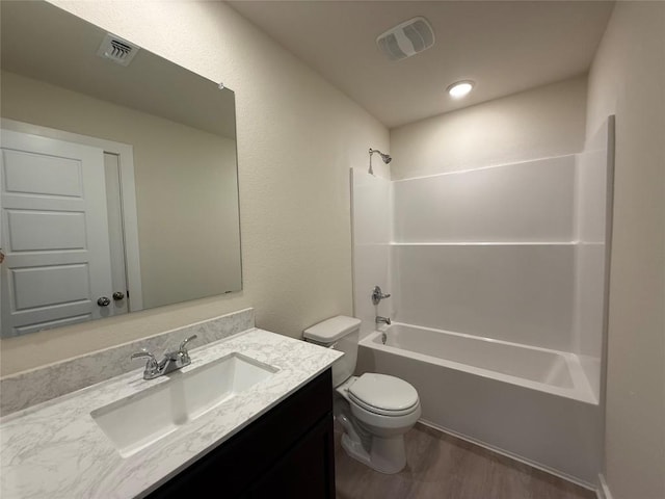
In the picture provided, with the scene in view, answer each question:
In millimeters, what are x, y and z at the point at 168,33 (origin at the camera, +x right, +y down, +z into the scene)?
(-662, -872, 1105)

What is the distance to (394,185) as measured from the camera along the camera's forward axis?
2820 mm

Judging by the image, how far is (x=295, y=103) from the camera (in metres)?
1.70

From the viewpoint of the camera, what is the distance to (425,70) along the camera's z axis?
1.86 meters

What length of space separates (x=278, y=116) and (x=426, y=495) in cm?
220

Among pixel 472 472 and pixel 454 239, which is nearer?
pixel 472 472

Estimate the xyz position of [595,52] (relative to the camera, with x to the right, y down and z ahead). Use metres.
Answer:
(1.64, -1.23, 1.71)

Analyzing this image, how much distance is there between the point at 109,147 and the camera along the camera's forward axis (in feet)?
3.19

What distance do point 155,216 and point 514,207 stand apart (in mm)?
2494

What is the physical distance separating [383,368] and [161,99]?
6.91 feet

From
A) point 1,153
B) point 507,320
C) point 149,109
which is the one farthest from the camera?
point 507,320

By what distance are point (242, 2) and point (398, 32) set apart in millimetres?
810

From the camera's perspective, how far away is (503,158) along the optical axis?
2.33m

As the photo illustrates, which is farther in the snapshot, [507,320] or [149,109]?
[507,320]

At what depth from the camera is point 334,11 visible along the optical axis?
136cm

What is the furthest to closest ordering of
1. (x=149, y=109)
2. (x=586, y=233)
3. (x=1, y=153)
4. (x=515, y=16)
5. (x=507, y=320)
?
(x=507, y=320) > (x=586, y=233) > (x=515, y=16) > (x=149, y=109) > (x=1, y=153)

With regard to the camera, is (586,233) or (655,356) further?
(586,233)

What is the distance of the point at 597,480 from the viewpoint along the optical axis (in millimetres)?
1427

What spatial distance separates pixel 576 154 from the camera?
6.66 feet

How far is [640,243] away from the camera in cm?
100

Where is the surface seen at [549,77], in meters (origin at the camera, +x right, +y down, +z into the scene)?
(1.59, -1.26, 2.01)

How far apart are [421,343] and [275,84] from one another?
7.91 ft

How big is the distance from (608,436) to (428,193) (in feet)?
6.48
